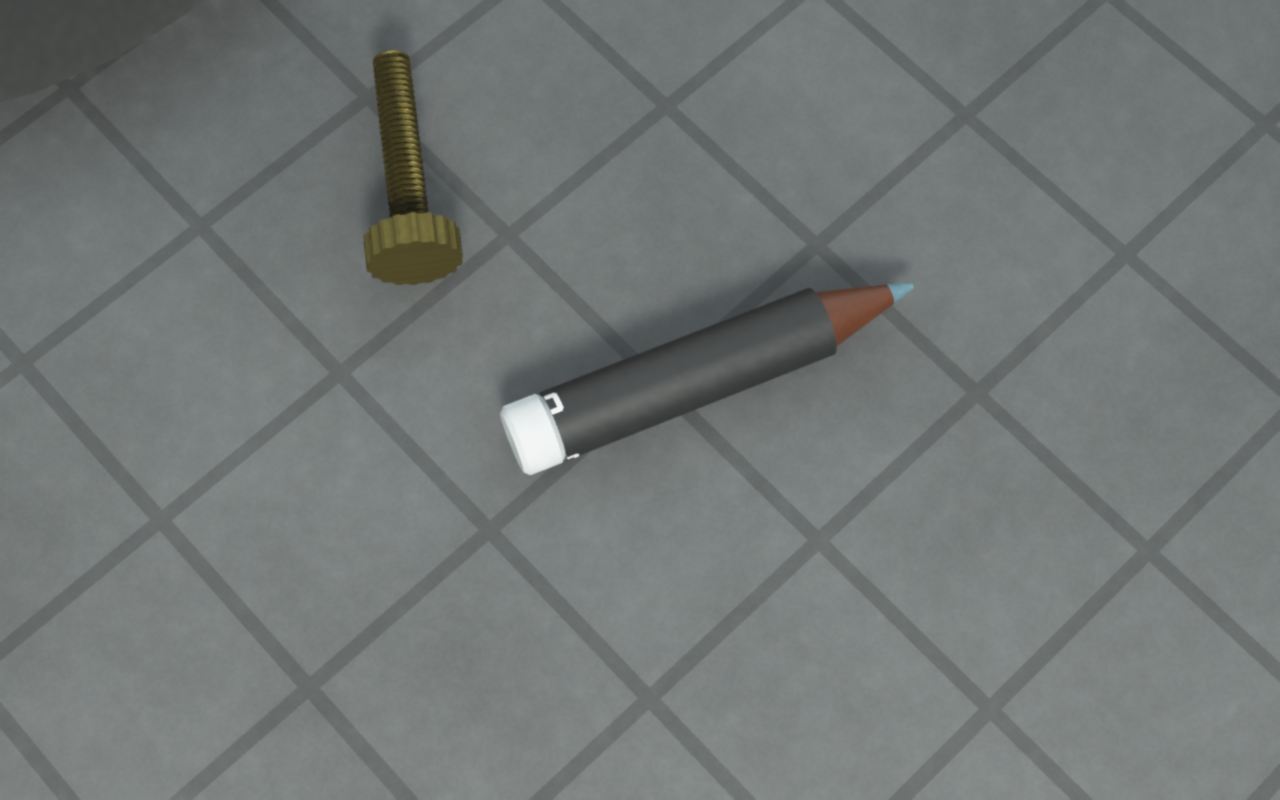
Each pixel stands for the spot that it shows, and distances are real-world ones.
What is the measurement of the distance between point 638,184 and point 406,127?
0.161ft

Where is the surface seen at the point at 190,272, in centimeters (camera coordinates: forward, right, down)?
(37.0, -9.1, -2.6)

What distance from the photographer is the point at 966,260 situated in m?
0.372

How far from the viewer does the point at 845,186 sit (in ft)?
1.239

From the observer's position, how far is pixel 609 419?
34.5cm

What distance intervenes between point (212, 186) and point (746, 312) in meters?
0.115

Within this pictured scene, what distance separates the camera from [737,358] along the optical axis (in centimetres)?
34.9

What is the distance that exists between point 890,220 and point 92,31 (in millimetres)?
168

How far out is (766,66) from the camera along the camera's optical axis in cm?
38.8

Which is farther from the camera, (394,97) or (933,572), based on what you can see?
(394,97)

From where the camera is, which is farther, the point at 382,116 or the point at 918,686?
the point at 382,116

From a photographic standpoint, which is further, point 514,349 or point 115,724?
point 514,349

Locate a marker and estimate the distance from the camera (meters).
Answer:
(688, 373), 0.347 meters

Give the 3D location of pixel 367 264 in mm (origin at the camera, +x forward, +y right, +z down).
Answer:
(357, -53, -27)

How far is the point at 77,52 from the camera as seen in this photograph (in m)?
0.368

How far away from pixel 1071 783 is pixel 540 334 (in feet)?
0.436

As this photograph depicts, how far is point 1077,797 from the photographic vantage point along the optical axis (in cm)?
33.2

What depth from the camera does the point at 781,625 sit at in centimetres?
34.3
